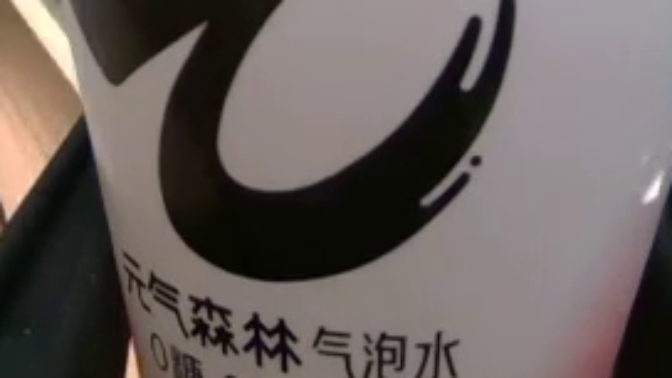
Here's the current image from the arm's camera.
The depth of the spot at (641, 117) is 70 mm.
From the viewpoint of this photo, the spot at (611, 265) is 80 mm away.
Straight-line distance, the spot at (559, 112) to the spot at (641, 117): 9 mm.
